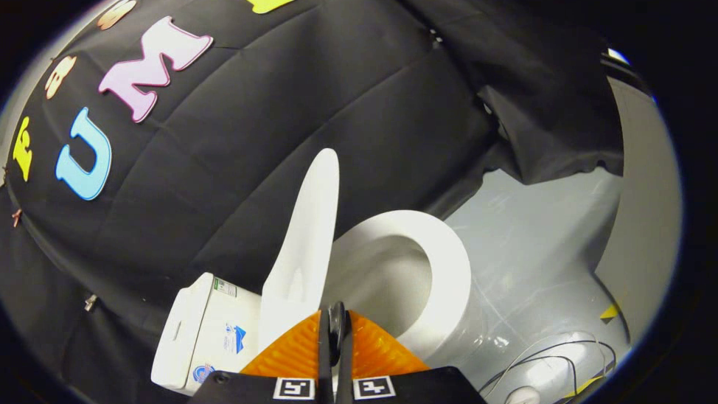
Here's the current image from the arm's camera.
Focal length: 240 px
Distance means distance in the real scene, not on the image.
Point (164, 197) and point (303, 111): distance?
Answer:
57.7 centimetres.
Please tell me the depth of point (303, 111) as seen from the camera.
Answer:
71.0 centimetres.
For this image, determine the depth of point (164, 197).
Answer:
59.3 centimetres.
